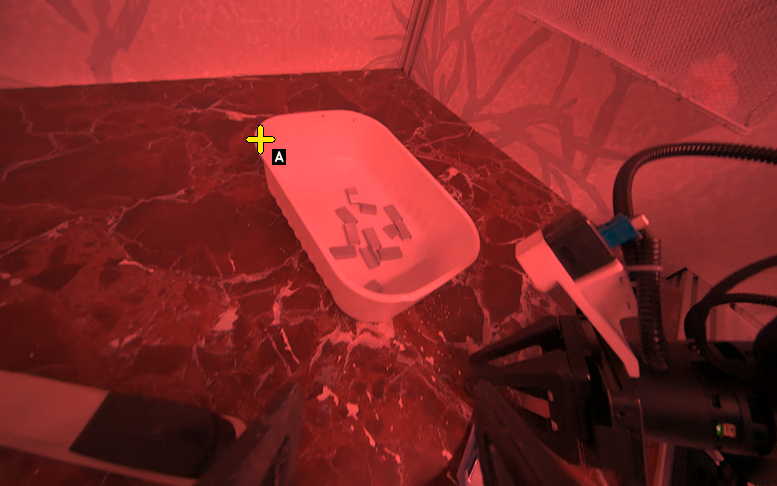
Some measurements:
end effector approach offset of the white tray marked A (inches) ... 9.0
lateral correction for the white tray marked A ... left
